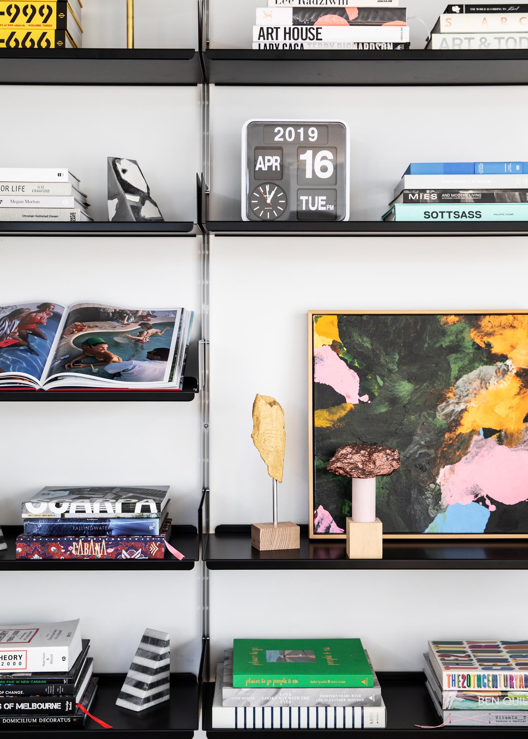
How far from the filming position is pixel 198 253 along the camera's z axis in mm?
1661

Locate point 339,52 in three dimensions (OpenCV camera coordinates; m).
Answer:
(0.16, -0.69, 1.42)

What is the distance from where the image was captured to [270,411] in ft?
4.84

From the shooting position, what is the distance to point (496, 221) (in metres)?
1.45

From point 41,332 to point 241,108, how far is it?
0.75 metres

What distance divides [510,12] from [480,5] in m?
0.07

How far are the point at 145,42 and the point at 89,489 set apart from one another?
1.12 metres

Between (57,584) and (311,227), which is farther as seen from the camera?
(57,584)

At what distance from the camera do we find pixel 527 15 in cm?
146

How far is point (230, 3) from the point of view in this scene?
1654 millimetres

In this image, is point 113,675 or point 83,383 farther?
point 113,675

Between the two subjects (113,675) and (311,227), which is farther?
(113,675)

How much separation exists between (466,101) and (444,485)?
969 mm

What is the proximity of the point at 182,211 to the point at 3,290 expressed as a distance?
495 mm

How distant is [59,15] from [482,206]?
1.05m

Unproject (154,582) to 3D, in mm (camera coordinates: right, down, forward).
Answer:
(-281, 545, 1694)

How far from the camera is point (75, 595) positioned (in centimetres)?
170

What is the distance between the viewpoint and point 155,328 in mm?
1575

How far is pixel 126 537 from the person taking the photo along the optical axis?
1450 mm

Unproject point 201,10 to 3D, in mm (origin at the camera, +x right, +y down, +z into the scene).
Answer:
(-149, -860, 1563)

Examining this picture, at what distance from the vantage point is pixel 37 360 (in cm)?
150
